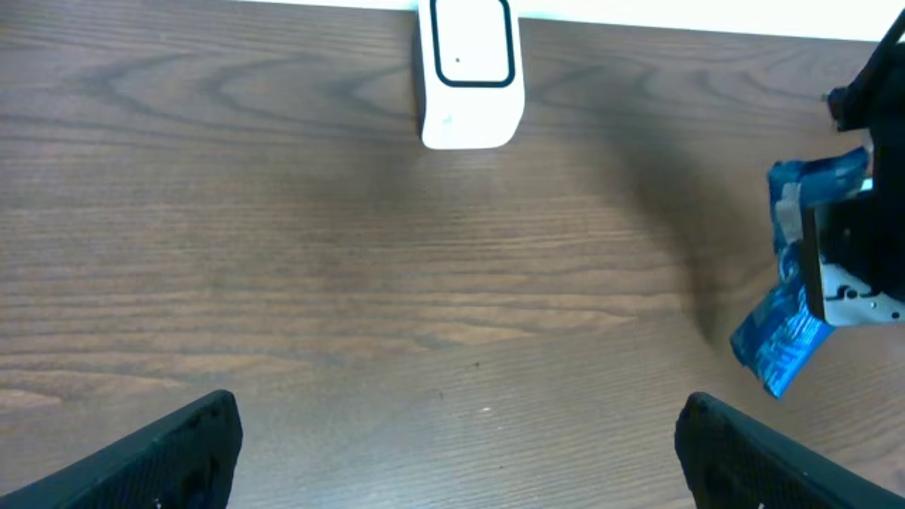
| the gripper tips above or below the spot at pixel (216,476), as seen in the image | above |
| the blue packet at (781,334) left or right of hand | right |
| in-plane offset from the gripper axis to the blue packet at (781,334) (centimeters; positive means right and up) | [23, -12] |
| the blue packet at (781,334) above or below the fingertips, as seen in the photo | above |
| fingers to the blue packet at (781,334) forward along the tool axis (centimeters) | 20 |
